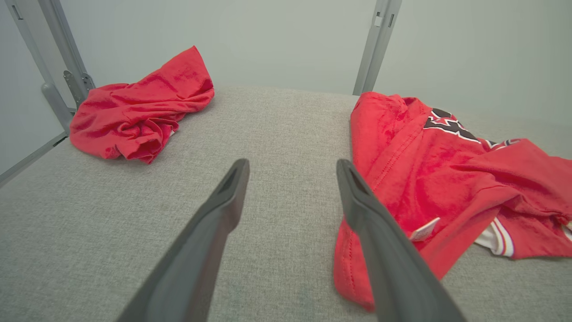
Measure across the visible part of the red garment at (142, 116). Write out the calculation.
Actual span: about 19.4 cm
Edge pixels: (75, 145), (212, 87)
Apparent span = sqrt((212 - 75)^2 + (145 - 87)^2) = 149 px
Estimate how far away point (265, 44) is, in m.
0.69
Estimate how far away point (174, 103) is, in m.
0.29
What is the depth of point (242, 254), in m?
0.17
